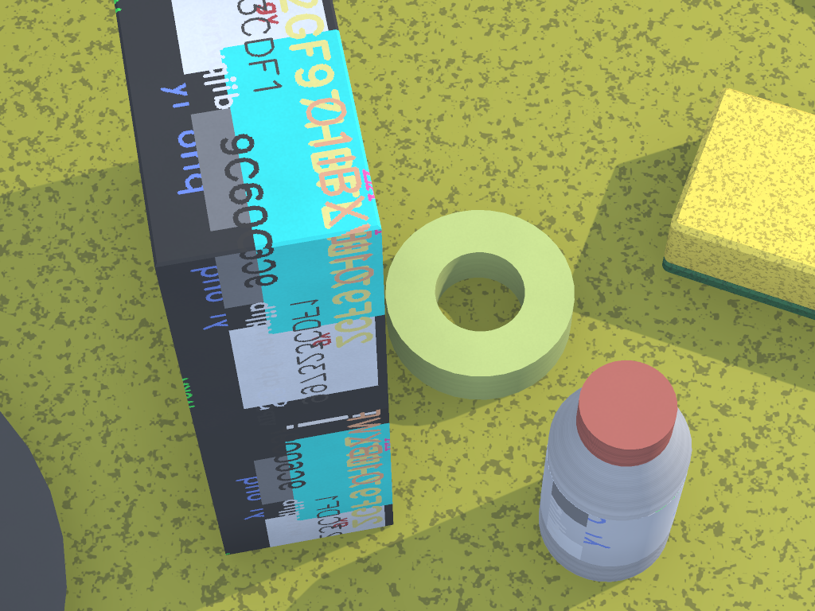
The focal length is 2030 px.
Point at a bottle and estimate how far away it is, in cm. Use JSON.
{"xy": [614, 472], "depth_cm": 62.4}
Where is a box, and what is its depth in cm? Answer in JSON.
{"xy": [266, 259], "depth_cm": 52.1}
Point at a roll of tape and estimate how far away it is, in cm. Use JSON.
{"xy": [495, 258], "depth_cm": 73.0}
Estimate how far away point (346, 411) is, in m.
0.611
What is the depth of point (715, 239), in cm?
71.4
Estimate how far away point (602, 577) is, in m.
0.686
